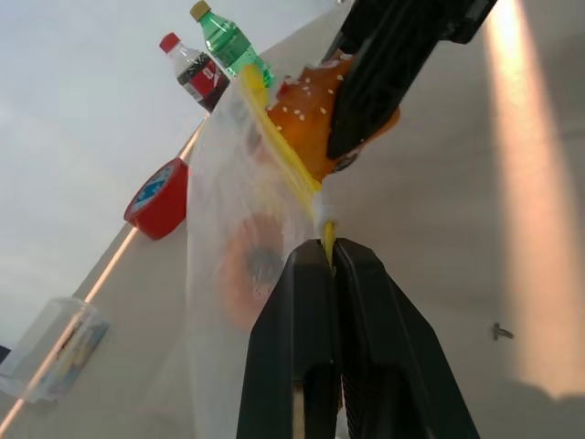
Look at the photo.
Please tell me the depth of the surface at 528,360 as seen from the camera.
about 0.122 meters

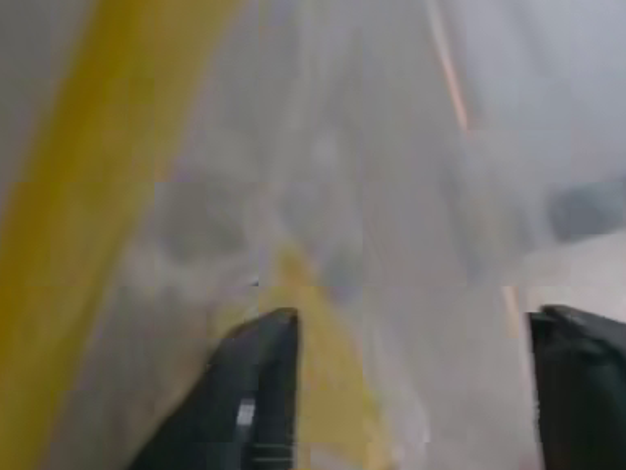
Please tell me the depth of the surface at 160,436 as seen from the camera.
about 0.070 meters

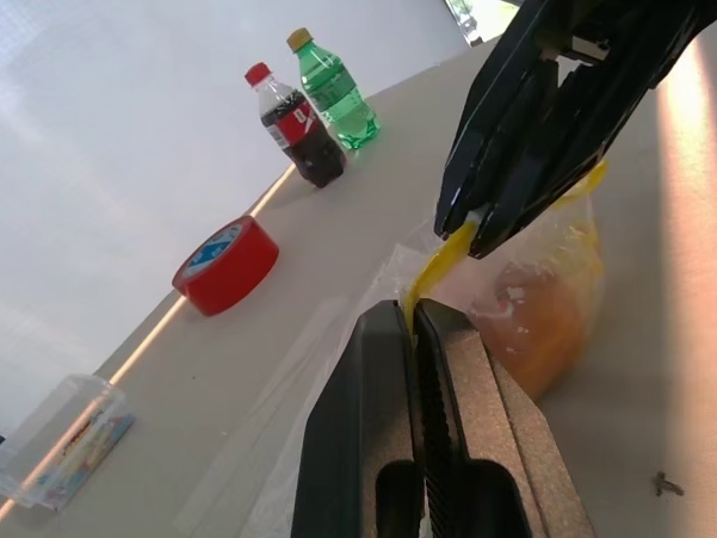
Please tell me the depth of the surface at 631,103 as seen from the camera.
about 0.122 meters

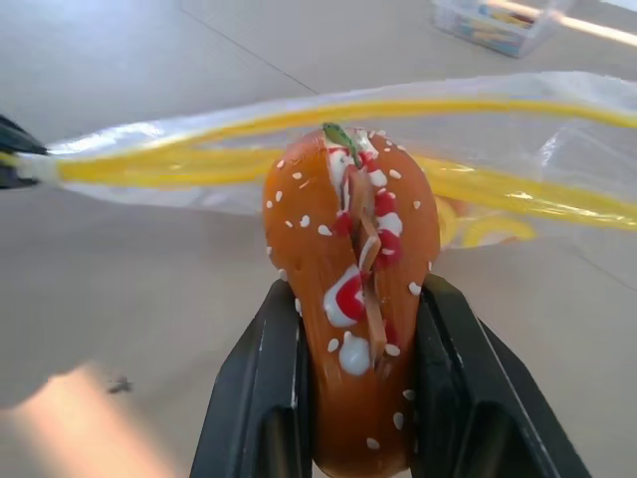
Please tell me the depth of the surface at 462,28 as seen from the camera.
about 0.359 meters

